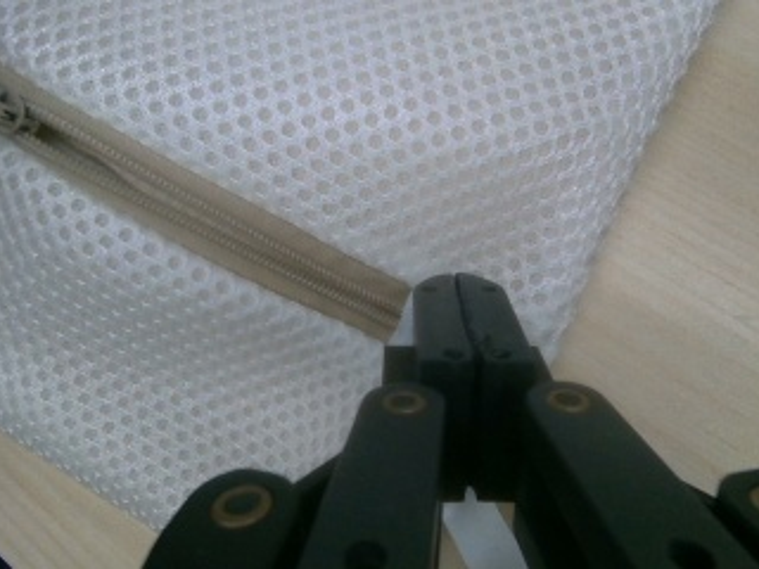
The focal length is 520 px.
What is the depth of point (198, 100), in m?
0.109
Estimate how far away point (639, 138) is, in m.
0.101
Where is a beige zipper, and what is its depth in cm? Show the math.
Position in the image: (209, 219)
Edge pixels: (129, 212), (160, 156)
Size in the image = sqrt((160 - 129)^2 + (212 - 156)^2) = 64 px
Physical size ≈ 1.3 cm
Depth = focal length * physical size / size in the image = 520 * 1.3 / 64 = 10.6 cm
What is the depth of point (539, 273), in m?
0.097
